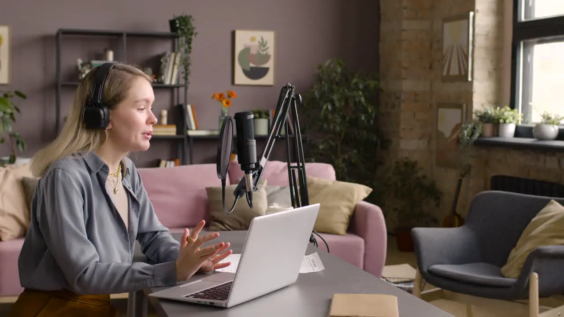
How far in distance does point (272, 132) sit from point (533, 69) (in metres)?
3.79

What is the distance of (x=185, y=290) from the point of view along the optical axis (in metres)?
1.65

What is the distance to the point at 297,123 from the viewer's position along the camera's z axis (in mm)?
2131

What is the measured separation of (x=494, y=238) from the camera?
3.47 meters

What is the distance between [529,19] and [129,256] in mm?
4193

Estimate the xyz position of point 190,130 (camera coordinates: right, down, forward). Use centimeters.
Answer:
(-79, -24, 559)

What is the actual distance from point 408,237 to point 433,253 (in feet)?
7.24

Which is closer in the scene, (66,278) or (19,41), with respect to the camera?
(66,278)

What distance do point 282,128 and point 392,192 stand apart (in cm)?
407

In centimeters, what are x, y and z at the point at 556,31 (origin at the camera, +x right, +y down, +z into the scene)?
(199, -92, 467)

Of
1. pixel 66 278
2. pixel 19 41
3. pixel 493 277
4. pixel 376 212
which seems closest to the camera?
pixel 66 278

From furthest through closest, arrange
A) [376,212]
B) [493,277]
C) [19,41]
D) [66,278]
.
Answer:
[19,41] → [376,212] → [493,277] → [66,278]

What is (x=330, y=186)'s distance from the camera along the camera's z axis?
4.20 meters

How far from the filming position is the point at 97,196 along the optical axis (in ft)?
5.61

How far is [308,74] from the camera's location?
6125 millimetres

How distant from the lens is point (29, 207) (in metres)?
3.81

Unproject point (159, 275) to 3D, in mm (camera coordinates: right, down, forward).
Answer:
(-310, 297, 1628)

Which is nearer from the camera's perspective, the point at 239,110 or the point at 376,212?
the point at 376,212

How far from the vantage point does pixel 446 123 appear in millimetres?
5555

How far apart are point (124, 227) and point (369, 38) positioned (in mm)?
4879

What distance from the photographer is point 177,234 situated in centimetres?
257

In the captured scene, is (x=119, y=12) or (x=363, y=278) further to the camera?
(x=119, y=12)

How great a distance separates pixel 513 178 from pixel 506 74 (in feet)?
3.07
